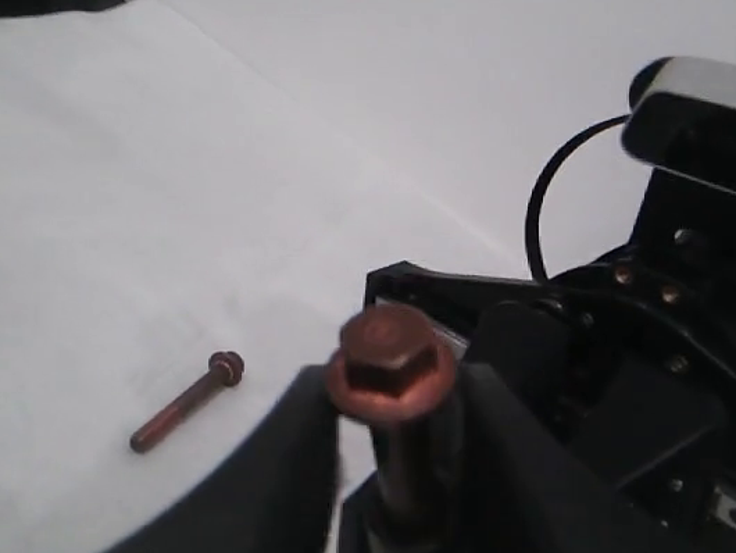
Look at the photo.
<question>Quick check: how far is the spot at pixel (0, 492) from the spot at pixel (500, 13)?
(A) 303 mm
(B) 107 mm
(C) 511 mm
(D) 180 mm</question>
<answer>(C) 511 mm</answer>
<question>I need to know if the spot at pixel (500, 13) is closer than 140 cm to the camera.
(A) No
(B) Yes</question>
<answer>(B) Yes</answer>
